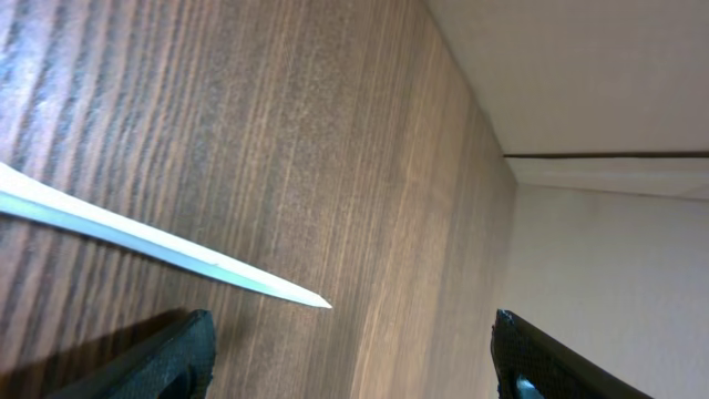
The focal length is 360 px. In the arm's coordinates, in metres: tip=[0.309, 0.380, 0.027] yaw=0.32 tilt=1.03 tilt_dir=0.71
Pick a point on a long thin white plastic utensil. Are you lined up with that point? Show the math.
Long thin white plastic utensil: pixel (30, 200)
Spot straight below the gripper: (248, 294)
Gap right in the picture ~ -0.052 m
Gap up in the picture ~ 0.036 m
Picture right, in the arm's axes = (cos(yaw), sin(yaw)) = (cos(0.32), sin(0.32)) = (0.949, 0.315)
Picture up, in the arm's axes = (-sin(yaw), cos(yaw)) = (-0.315, 0.949)
Move = gap right * picture right + gap up * picture up = -0.052 * (0.949, 0.315) + 0.036 * (-0.315, 0.949) = (-0.061, 0.018) m
New position = tip + move = (0.309, 0.380) + (-0.061, 0.018) = (0.248, 0.398) m
Distance to move = sqrt((-0.061)**2 + 0.018**2) = 0.064 m
Lined up (within 0.02 m)? 0.064 >= 0.02, so no
